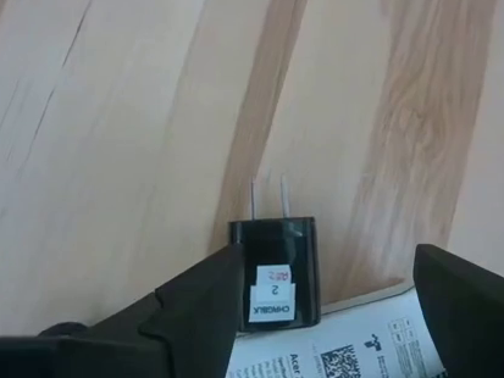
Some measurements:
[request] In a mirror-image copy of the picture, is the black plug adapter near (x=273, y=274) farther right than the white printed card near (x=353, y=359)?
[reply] yes
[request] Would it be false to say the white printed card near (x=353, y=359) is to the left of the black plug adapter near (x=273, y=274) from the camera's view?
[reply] yes
